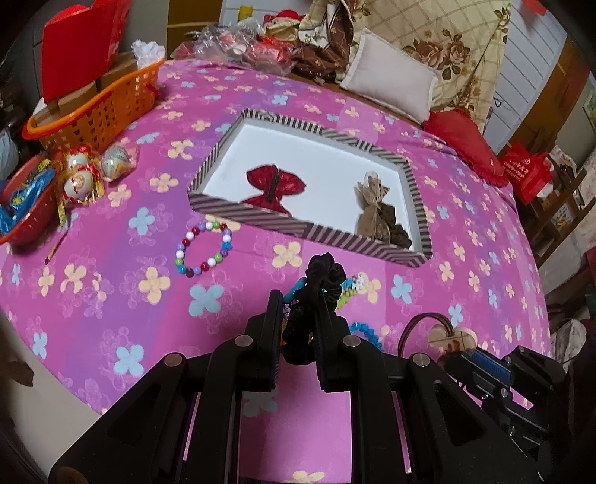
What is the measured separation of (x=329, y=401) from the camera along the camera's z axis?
0.19 m

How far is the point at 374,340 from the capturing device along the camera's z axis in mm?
232

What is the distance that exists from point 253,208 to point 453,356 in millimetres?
231

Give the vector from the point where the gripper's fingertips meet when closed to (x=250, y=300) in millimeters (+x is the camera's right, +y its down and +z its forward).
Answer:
(-46, 25, 103)

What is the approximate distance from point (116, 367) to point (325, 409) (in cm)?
21.9

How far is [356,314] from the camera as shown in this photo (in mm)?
250

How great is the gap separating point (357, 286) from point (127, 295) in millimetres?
262

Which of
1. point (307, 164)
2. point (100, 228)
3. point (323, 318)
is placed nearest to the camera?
point (323, 318)

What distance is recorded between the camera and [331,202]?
33.0 cm

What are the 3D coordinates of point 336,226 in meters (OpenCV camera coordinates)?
(0.058, -0.024, 0.310)

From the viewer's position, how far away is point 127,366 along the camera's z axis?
16.1cm

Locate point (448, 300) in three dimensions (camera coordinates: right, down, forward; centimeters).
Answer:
(23.8, 8.8, 29.1)

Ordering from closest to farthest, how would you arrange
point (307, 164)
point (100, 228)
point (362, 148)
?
point (100, 228) < point (307, 164) < point (362, 148)

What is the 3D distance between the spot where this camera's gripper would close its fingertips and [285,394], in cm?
12.7

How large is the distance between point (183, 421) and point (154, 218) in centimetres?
26.5

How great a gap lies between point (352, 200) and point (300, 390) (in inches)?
10.72

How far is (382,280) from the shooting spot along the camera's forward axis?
283mm

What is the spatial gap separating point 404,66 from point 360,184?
84.8 cm

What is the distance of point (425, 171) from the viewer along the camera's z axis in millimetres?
475

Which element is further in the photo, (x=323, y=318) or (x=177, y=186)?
(x=177, y=186)

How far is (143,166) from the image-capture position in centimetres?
29.2

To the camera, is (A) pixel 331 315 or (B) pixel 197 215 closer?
(A) pixel 331 315

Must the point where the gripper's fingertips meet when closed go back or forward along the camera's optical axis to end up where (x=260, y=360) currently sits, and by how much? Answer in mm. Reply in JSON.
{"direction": "back", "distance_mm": 59}

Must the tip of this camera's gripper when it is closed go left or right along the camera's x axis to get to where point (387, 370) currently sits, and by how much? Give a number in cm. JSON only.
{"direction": "right", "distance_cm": 3.3}

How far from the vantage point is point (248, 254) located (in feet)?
0.86

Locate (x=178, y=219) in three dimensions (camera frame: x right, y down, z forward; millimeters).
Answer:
(-146, -31, 262)

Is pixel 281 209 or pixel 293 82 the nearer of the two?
pixel 281 209
